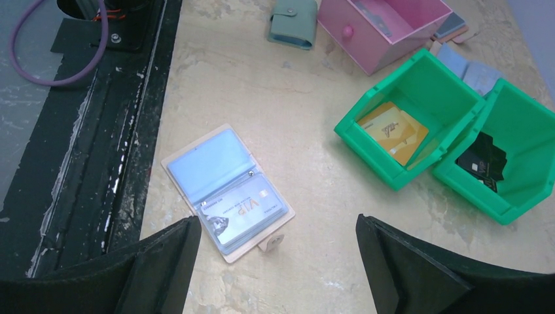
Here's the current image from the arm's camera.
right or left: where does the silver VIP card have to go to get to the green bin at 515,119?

right

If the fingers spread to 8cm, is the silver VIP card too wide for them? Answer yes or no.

no

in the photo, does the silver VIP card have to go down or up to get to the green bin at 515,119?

up

